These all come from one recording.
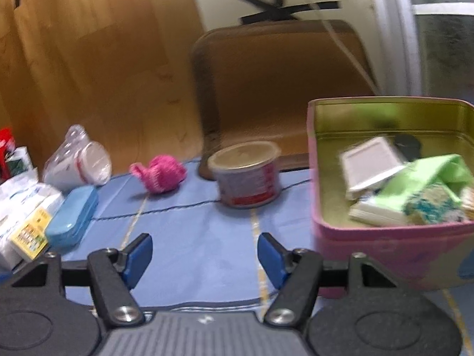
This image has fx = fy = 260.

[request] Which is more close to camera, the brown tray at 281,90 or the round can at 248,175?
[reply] round can
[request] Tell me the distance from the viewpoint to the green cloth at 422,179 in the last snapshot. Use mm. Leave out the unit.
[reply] 210
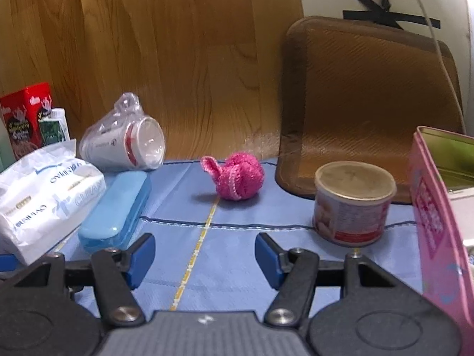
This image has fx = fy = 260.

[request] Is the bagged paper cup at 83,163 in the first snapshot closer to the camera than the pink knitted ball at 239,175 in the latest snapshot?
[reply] no
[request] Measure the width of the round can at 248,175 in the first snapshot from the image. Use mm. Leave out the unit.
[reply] 77
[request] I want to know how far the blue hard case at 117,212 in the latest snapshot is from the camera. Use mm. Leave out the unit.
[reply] 264
